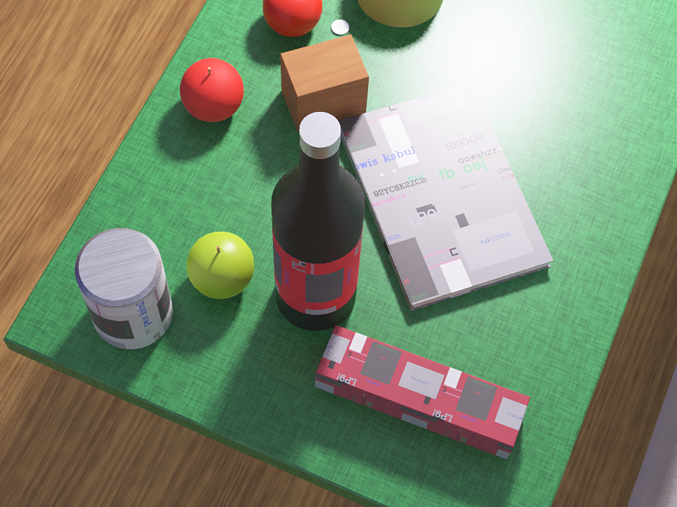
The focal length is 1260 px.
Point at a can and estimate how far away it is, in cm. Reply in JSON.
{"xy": [124, 288], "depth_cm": 106.7}
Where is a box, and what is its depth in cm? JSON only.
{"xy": [422, 391], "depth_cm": 110.9}
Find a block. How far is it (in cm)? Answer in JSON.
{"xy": [324, 79], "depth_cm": 121.2}
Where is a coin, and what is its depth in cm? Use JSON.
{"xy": [340, 27], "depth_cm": 131.6}
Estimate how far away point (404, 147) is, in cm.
124.3
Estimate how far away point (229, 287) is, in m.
1.146
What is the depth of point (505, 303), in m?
1.190
